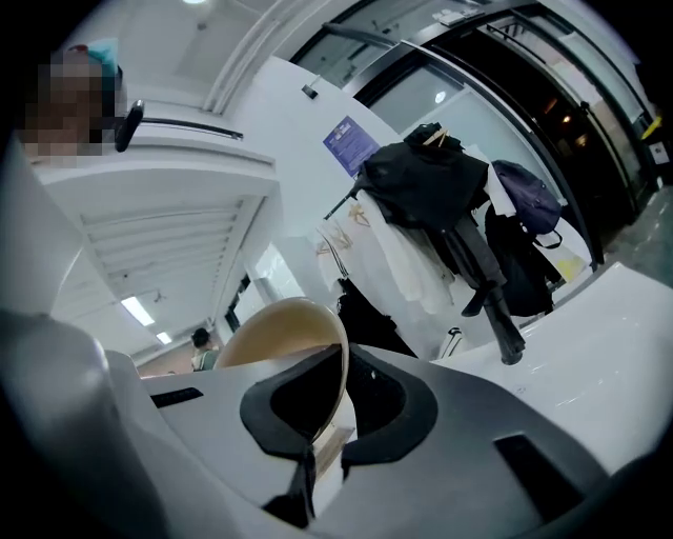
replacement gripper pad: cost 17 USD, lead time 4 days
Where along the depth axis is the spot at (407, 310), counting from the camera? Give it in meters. 1.097 meters.
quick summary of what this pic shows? A wrist-camera view of a gripper holding a tan rounded item in a white room, with clothes hanging on a rack behind it.
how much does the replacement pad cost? 17 USD
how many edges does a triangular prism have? 9 edges
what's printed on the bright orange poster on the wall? The poster is purple, and its text isn't readable.
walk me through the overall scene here A fisheye view of an indoor space with white walls, with a gray gripper in the foreground holding a tan round object. Behind it, dark and white clothes and a backpack hang on a rack near a large glass window or door. A person is visible in the background under ceiling lights, and a blurred patch covers part of the upper left.
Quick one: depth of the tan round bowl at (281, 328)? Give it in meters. 0.133 meters.
